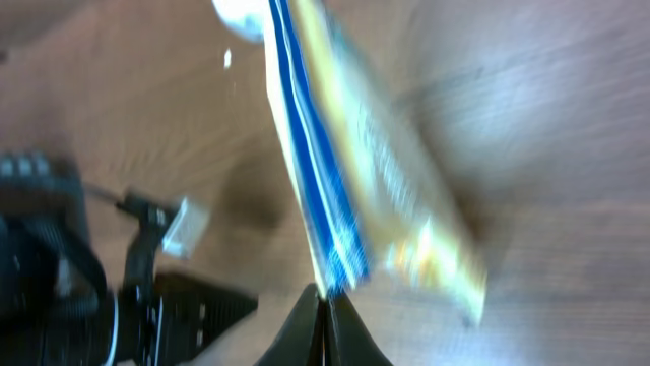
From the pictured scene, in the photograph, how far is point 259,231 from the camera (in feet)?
1.297

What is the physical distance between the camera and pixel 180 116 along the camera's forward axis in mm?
441

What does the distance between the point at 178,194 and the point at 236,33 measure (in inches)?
8.94

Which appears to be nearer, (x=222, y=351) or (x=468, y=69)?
(x=468, y=69)

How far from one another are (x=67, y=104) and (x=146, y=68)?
0.218 metres

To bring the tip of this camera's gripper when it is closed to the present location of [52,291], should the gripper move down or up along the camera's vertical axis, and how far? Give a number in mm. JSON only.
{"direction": "down", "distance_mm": 32}

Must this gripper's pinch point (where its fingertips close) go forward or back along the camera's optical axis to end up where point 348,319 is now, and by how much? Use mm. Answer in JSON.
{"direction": "back", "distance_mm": 24}

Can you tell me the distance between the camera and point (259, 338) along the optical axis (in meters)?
0.410

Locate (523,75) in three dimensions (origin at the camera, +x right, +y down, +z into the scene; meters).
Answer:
(0.162, -0.085, 0.262)

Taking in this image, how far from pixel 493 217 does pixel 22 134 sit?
2.722ft

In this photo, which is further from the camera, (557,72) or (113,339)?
(557,72)

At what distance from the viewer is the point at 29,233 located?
17.9cm

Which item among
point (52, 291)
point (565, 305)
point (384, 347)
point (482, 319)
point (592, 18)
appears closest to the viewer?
point (52, 291)

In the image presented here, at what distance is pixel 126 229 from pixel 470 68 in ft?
1.712

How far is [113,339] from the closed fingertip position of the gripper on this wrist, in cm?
19.8

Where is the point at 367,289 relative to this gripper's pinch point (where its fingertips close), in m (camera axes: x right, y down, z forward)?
(0.047, 0.076, 0.244)

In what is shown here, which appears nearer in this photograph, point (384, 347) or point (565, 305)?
point (565, 305)

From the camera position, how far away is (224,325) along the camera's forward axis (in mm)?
281

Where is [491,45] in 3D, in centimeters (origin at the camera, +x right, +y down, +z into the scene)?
(14.0, -11.3, 27.1)

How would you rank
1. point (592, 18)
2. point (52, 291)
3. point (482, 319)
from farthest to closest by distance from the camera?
point (482, 319) > point (592, 18) > point (52, 291)

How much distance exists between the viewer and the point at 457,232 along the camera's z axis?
0.293m

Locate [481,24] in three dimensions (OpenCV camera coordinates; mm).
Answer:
(134, -131, 273)

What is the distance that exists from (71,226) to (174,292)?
1.484 feet

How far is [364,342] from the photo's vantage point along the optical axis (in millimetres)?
62

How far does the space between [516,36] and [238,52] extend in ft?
0.944

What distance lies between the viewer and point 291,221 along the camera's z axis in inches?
14.68

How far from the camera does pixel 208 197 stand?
0.429 meters
